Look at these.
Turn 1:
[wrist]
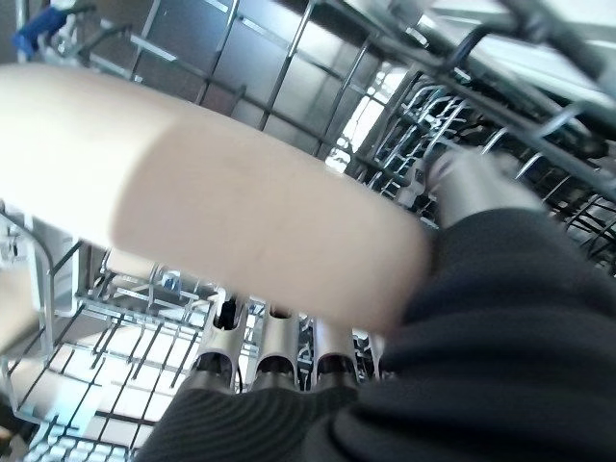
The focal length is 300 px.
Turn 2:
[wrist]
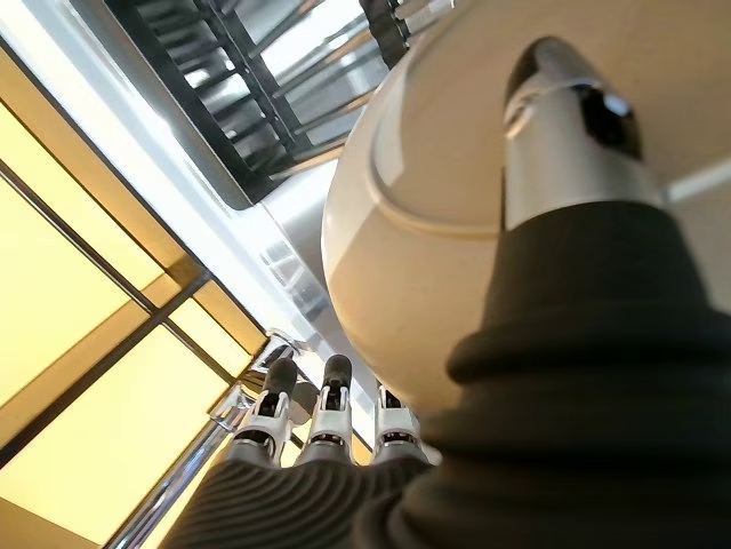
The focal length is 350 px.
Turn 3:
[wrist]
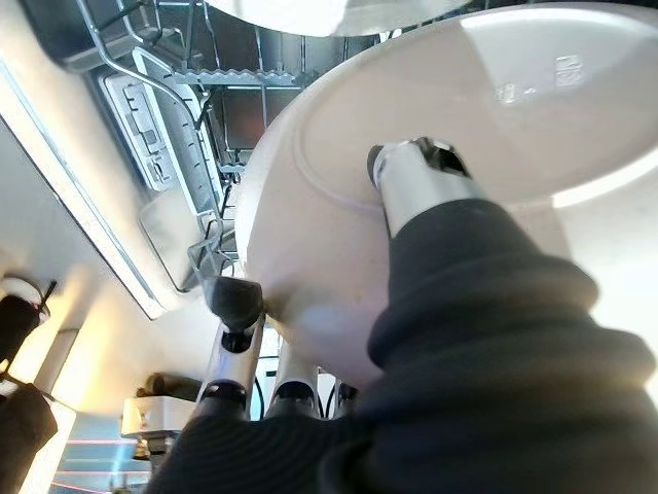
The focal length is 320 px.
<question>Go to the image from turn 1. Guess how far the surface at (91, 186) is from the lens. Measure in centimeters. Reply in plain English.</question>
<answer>6.7 centimeters from the camera.</answer>
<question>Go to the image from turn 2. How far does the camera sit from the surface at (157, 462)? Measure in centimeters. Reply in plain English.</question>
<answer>It's roughly 36.3 centimeters from the lens.</answer>
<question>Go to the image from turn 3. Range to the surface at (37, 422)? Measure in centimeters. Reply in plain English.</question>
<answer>Roughly 113.1 centimeters.</answer>
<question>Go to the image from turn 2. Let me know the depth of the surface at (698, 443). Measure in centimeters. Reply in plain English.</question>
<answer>Looks like 4.0 centimeters.</answer>
